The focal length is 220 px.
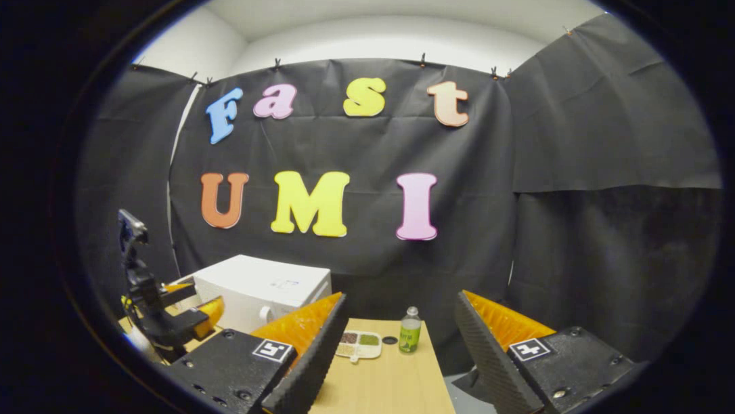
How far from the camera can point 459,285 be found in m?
0.82

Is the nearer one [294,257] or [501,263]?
[501,263]

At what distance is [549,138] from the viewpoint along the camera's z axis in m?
0.55

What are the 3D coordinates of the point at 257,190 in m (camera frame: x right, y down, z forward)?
(-0.521, -0.088, 0.931)

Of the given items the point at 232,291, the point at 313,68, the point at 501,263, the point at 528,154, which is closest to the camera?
the point at 232,291

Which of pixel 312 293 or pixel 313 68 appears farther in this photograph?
pixel 313 68

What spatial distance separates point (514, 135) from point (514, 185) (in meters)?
0.27

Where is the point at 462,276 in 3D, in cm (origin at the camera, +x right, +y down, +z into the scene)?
(39.9, 33.9, 82.0)

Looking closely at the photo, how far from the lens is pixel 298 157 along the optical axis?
36.18 inches

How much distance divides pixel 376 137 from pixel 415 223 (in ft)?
1.48

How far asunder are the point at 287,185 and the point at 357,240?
41.2cm

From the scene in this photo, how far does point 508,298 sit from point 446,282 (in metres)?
0.32

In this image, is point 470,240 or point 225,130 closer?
point 470,240

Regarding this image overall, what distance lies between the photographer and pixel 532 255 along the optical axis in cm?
64.5

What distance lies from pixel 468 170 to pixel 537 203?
328 millimetres

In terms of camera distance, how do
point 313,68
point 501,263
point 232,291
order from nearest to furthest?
point 232,291, point 501,263, point 313,68

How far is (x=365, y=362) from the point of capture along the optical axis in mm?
491

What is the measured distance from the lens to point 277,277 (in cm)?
63.0

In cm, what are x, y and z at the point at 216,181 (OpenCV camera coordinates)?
(-82.7, -15.6, 96.3)

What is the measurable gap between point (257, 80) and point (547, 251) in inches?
67.06

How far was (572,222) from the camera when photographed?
18.32 inches

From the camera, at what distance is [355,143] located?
3.019ft

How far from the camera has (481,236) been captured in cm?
80.8
